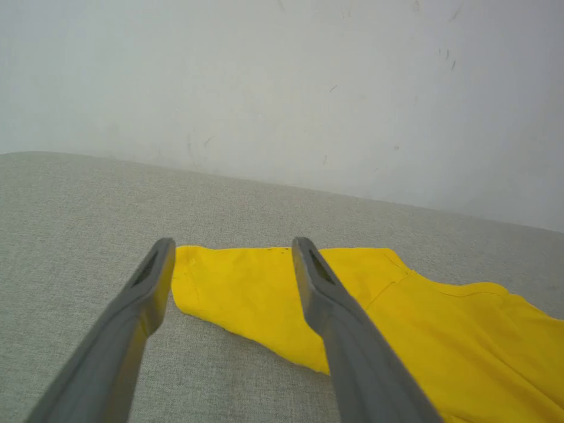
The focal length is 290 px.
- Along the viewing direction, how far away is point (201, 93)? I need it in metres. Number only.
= 0.506
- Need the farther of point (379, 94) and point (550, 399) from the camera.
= point (379, 94)
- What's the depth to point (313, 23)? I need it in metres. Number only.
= 0.462
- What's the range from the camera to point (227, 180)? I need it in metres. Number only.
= 0.428
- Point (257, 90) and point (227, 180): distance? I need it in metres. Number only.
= 0.189
